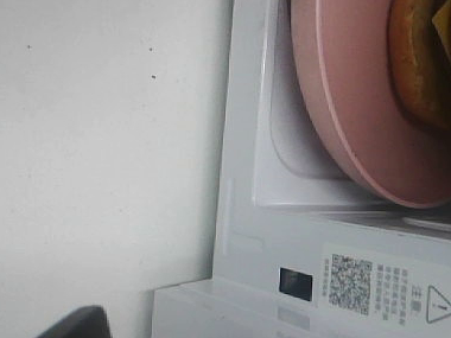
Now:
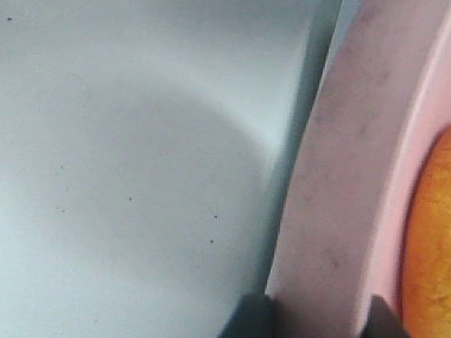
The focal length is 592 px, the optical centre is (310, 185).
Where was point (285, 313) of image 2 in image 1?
moved
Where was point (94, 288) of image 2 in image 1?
[6, 133]
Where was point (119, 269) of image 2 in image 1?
[34, 111]
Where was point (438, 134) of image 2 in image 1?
out of view
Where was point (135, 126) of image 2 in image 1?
out of view
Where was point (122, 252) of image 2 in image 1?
[34, 91]
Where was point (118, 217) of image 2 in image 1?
[17, 53]
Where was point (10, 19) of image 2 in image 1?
out of view
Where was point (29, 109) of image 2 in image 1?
out of view
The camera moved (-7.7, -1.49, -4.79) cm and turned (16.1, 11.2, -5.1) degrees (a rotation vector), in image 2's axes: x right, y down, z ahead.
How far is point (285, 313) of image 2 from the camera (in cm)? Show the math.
Match in image 1: it moved, so can't triangulate
Depth by eye ≈ 10.2 cm
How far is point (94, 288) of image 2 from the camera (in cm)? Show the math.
Match in image 1: (6, 133)
Lens distortion: small
With the camera's turn undone = (6, 133) rotated by (-16.1, -11.2, 5.1) degrees = (-164, 269)
Parallax in x = -164 - 94 = -258 px
Pixels from centre = -164 - 310 = -474 px
Depth = (focal length * move right - pixels from centre * move ahead) / parallax = (592 * (-7.7) - (-474) * (-4.79)) / (-258) = (-4558.4 - 2270.46) / (-258) = -6828.86 / (-258) = 26.5 cm
